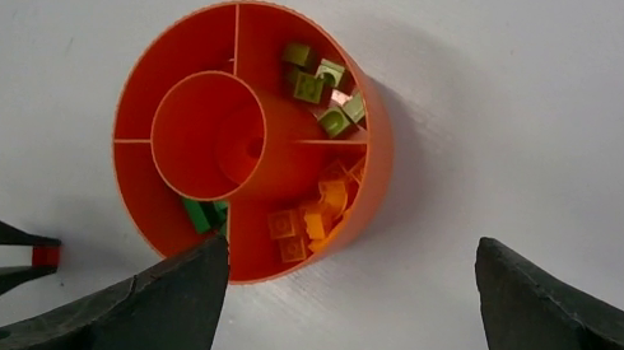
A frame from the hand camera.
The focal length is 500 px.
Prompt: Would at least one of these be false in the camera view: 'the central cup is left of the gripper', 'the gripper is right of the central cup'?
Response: no

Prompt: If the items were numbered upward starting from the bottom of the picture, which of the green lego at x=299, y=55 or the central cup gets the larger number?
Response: the green lego

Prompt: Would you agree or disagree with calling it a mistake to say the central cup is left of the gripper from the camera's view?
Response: disagree

